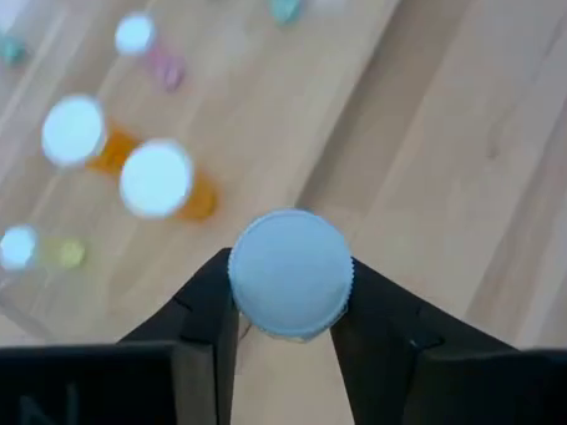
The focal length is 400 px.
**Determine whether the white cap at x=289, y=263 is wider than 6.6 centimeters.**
No.

